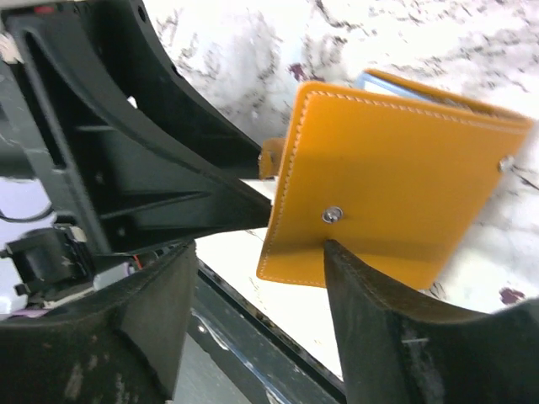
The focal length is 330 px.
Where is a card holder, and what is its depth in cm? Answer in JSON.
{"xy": [388, 176], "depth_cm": 12.4}
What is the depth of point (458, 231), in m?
0.137
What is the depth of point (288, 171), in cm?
12.5
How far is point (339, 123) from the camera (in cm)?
11.2
